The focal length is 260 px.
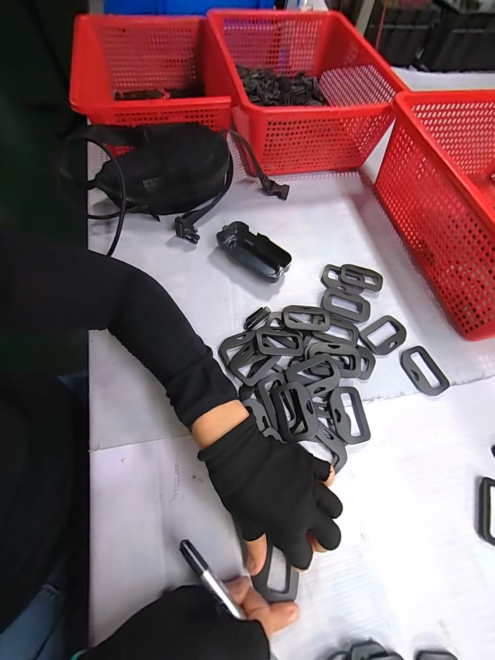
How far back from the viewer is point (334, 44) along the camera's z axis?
0.60 meters

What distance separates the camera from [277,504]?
196 mm

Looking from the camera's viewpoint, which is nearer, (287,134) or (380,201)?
(287,134)

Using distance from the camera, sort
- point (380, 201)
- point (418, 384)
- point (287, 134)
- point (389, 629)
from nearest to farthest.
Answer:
point (389, 629), point (418, 384), point (287, 134), point (380, 201)

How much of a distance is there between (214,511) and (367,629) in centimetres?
16.2

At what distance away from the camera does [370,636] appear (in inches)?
8.65

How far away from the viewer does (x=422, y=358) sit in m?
0.33

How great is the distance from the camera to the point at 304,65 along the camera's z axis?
60.0 centimetres

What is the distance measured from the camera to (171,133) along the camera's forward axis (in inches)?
14.65

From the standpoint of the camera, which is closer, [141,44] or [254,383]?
[254,383]

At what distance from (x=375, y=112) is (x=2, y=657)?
0.85 meters

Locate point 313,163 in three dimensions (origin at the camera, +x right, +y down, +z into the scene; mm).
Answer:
(118, -299, 459)

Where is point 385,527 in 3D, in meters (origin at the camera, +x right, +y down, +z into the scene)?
(0.138, 0.197, 0.256)

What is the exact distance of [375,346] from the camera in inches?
13.15

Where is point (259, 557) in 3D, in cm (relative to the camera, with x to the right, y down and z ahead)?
(1.1, 19.7, 22.3)

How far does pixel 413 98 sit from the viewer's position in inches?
14.88

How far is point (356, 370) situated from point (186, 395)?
0.643 ft

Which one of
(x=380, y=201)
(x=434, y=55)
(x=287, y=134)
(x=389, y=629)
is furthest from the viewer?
(x=434, y=55)

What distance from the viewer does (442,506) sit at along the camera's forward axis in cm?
26.5

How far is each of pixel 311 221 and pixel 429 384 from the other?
291mm

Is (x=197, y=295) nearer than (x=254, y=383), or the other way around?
(x=254, y=383)

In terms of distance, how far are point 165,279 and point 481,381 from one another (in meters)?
0.43

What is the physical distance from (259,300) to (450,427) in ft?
0.90
